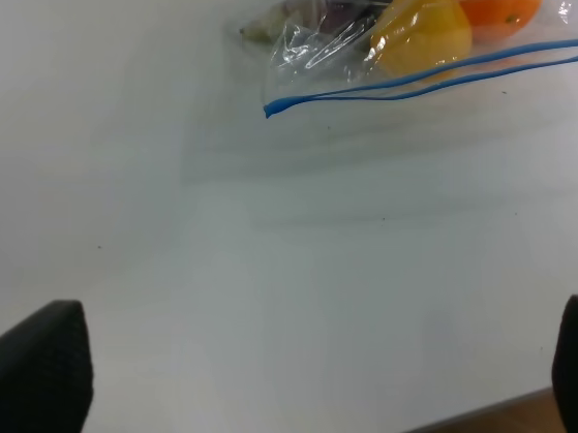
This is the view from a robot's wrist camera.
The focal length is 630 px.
Where in the image do you see the brown strip, and how far from the camera (in millimeters)?
490,413, 334 mm
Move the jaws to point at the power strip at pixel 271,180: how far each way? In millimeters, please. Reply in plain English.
I'd need a view that shows the power strip, and this one doesn't.
Looking down the gripper's axis, how far ahead of the tips is the bag at pixel 324,24? In millimeters, please. Reply in plain English.
Looks like 425 mm.
